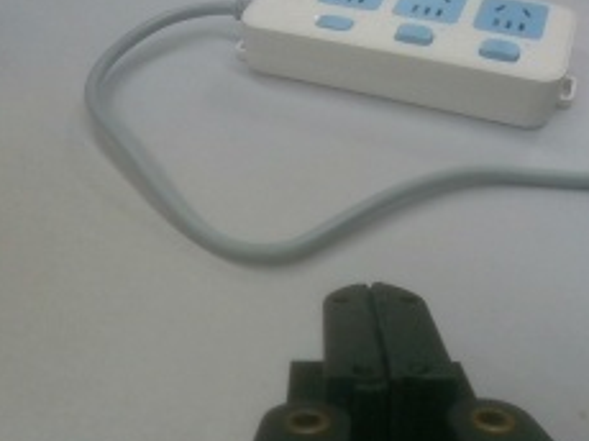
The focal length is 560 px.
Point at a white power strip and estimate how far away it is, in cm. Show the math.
Pixel: (454, 49)
Opposite edges: (244, 14), (567, 71)
Size in pixels = sqrt((567 - 244)^2 + (71 - 14)^2) = 328 px
Actual size: about 16.4 cm
Depth = focal length * actual size / size in pixels = 560 * 16.4 / 328 = 28.0 cm
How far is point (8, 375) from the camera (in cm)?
20.5
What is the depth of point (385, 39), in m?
0.275
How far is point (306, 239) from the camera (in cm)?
23.5
